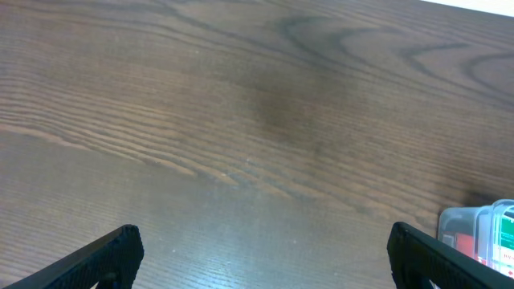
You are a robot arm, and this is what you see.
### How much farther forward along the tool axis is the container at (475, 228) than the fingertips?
15.3 cm

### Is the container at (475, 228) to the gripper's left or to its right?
right

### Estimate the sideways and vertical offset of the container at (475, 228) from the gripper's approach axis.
24.9 cm right and 14.4 cm down

